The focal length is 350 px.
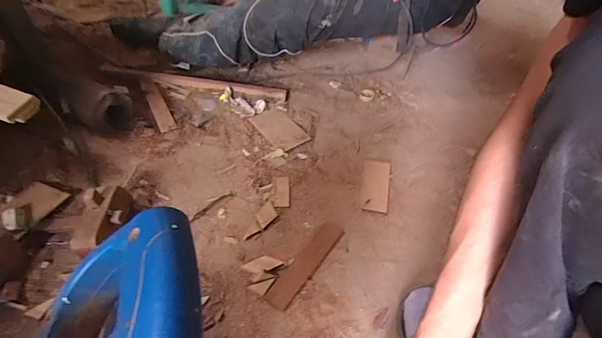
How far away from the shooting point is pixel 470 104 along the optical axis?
961mm

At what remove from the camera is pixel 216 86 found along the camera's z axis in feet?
3.063

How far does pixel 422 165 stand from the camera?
77.2 cm

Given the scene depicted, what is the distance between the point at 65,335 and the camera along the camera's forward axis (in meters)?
0.206

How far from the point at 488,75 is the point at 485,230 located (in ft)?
3.102

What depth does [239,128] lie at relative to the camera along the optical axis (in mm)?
843

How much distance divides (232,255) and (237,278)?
48 mm

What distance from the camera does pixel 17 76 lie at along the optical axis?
0.756 metres

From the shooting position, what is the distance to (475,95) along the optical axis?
3.354ft

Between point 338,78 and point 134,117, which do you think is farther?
point 338,78

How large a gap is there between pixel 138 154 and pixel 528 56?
1.219 metres

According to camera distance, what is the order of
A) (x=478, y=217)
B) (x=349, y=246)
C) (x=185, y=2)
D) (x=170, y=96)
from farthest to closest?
1. (x=185, y=2)
2. (x=170, y=96)
3. (x=349, y=246)
4. (x=478, y=217)

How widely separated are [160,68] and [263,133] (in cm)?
39.0

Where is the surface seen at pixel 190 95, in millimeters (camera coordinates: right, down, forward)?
(-289, -194, 922)

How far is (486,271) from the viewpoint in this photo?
14.66 inches

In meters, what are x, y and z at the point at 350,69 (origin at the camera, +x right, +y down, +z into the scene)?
(0.145, -0.294, 1.031)

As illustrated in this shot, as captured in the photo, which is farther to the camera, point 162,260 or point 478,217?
point 478,217

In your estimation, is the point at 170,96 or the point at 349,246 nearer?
the point at 349,246

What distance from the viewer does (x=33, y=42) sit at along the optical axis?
0.894 metres

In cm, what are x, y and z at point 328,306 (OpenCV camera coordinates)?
(4.3, 21.0, 53.5)

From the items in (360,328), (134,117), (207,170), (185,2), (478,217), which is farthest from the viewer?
(185,2)

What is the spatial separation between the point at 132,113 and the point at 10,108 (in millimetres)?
482

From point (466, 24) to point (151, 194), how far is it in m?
0.935
